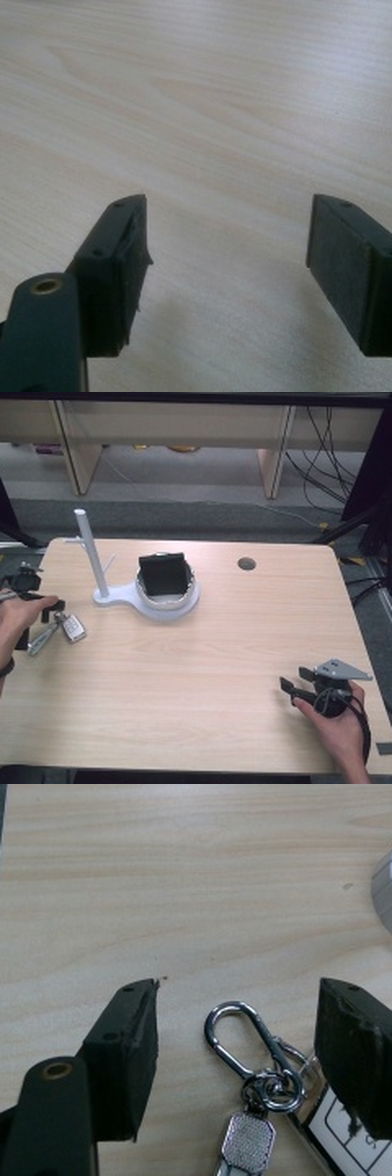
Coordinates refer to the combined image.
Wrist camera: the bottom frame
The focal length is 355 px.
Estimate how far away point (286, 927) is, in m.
0.16
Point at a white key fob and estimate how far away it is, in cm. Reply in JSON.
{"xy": [353, 1143], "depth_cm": 11.9}
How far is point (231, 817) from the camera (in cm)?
17.5
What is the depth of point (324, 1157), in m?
0.12
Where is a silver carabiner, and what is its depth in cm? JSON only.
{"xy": [239, 1038], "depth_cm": 13.9}
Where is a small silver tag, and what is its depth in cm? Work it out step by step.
Location: (247, 1143)
Edges: (224, 1142), (270, 1154)
Apparent size = √((270 − 224)² + (1154 − 1142)²) = 48 px
True size ≈ 1.7 cm
Distance from the camera = focal length × true size ÷ apparent size = 355 × 1.7 ÷ 48 = 12.6 cm
